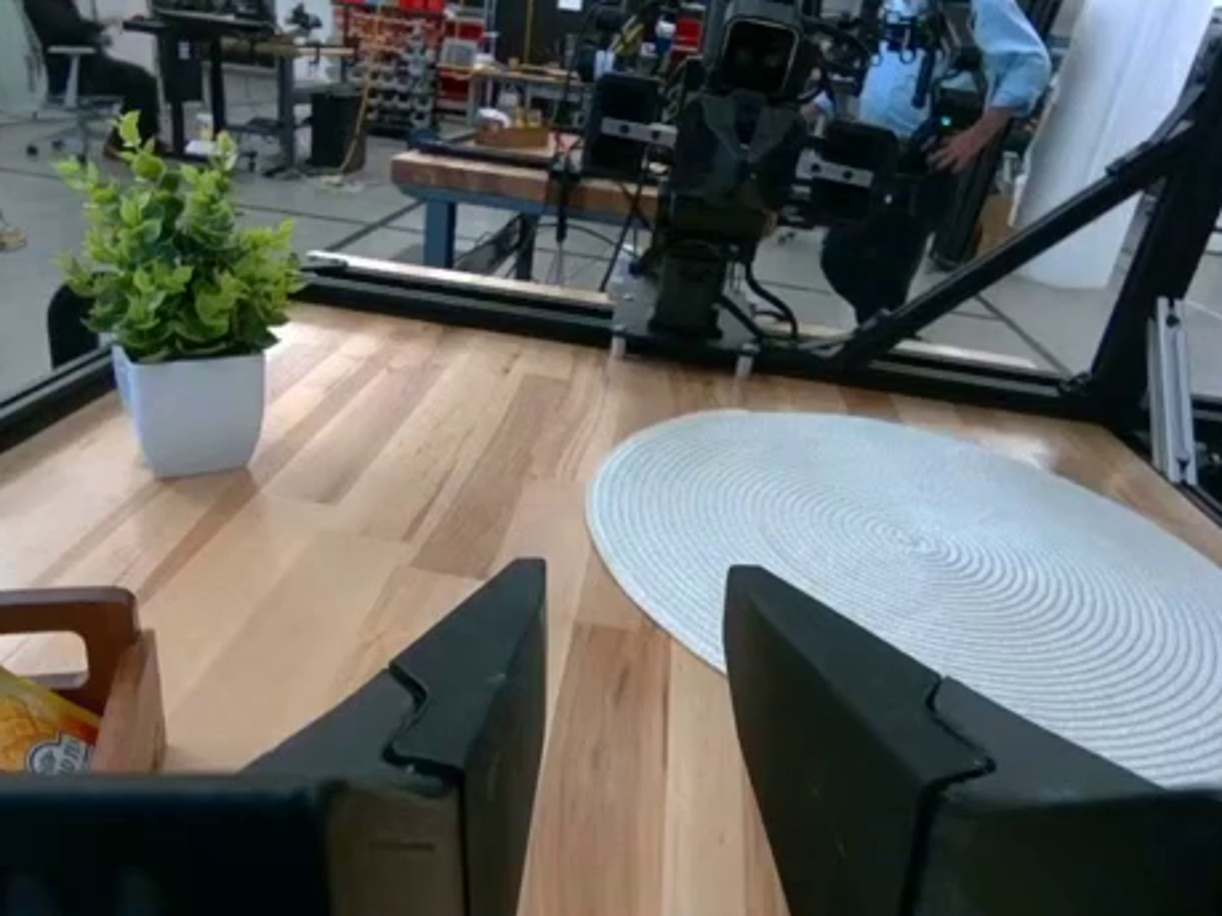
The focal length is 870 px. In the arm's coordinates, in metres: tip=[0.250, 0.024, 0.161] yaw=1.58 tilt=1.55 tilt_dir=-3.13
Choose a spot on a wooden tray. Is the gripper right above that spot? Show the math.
Wooden tray: at (86, 611)
Going straight down, the gripper lands: below the image
Error right in the image ≈ -0.152 m
Error up in the image ≈ 0.134 m
Image right, in the arm's axes = (cos(yaw), sin(yaw)) = (cos(1.58), sin(1.58)) = (-0.009, 1.000)
Image up, in the arm's axes = (-sin(yaw), cos(yaw)) = (-1.000, -0.009)
Move = error right × image right + error up × image up = -0.152 × (-0.009, 1.000) + 0.134 × (-1.000, -0.009) = (-0.133, -0.153) m
Goal = tip + move = (0.250, 0.024) + (-0.133, -0.153) = (0.117, -0.129) m
Length of the move = √((-0.133)² + (-0.153)²) = 0.203 m
Lined up (within 0.02 m)? 0.203 ≥ 0.02, so no
